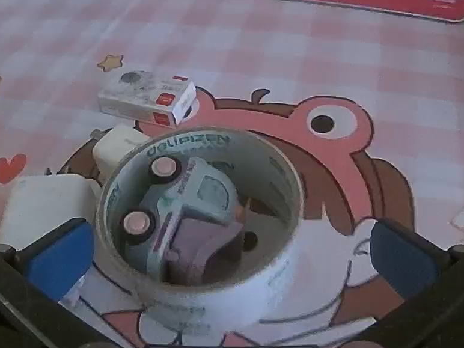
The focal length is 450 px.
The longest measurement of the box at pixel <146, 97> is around 5.9 centimeters.
